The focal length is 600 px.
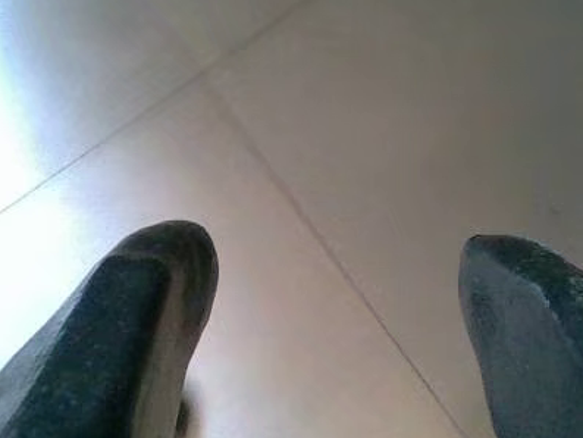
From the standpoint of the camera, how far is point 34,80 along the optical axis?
64.3cm

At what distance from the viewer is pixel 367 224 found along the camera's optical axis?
65.8cm

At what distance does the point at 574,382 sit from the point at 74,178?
63.8 cm

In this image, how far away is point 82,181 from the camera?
0.64 metres

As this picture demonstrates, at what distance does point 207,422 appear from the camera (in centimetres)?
63.7

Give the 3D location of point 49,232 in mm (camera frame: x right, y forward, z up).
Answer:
(-259, 637, -15)

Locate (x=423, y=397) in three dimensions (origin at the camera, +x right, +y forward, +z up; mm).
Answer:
(144, 649, -194)

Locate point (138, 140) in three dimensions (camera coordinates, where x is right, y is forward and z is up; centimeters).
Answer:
(-16.7, 64.7, 8.6)

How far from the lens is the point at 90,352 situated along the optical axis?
0.06 metres

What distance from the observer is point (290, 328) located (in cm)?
64.8

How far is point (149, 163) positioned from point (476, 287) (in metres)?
0.59

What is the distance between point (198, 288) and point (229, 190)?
565 millimetres

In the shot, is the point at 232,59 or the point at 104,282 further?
the point at 232,59

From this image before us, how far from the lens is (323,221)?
2.154 ft

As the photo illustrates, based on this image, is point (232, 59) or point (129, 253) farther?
point (232, 59)

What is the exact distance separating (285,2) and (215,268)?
2.029 ft

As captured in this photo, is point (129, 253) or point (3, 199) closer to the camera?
point (129, 253)

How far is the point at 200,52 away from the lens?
0.66m

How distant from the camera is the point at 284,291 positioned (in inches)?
25.62

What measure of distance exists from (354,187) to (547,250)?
577 mm

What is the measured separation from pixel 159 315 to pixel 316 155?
598mm
